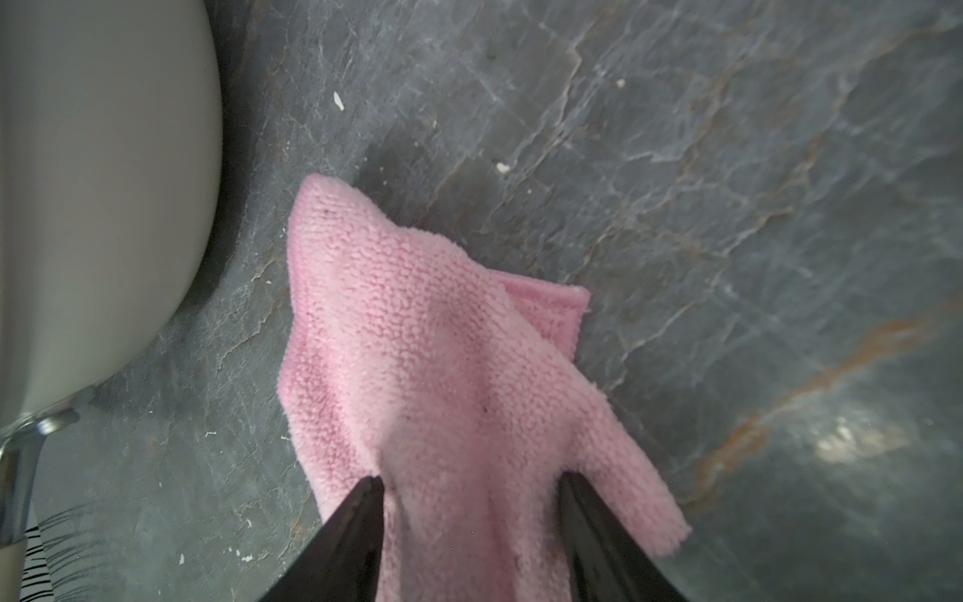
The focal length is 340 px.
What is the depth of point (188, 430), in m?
0.230
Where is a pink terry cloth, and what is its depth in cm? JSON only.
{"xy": [433, 390], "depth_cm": 9.2}
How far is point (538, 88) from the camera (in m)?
0.101
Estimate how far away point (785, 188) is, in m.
0.076
